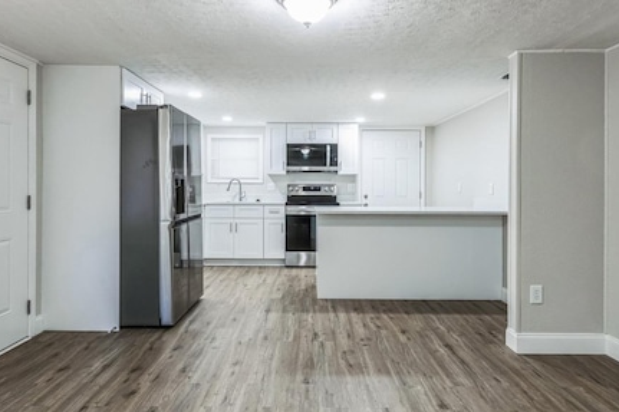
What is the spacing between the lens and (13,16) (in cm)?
230

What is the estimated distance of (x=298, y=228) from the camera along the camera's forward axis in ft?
19.8

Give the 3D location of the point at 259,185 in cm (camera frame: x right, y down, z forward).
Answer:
(-84, -35, 665)

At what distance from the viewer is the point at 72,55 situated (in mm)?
3006

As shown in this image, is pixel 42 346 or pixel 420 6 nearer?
pixel 420 6

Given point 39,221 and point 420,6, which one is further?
point 39,221

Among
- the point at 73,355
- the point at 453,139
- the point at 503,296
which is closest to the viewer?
the point at 73,355

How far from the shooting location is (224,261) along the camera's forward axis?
20.4ft

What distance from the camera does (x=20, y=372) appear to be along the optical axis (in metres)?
2.65

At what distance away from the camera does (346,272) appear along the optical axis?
434 cm

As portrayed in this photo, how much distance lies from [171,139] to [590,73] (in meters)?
3.31

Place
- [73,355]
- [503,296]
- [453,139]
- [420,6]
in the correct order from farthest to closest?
[453,139]
[503,296]
[73,355]
[420,6]

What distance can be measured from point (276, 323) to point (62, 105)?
8.56 feet

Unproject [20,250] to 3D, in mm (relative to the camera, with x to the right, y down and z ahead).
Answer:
(-2250, 341, 3103)

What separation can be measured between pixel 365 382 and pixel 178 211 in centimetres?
214

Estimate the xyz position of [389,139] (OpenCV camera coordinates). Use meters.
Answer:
(1.33, -1.11, 6.64)

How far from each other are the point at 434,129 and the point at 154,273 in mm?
4966

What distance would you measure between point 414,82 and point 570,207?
5.68ft

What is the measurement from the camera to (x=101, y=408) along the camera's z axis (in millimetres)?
2223

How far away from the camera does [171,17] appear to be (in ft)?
7.62

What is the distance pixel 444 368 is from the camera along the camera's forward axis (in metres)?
2.75

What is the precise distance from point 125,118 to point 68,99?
19.3 inches

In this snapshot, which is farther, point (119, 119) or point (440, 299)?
point (440, 299)
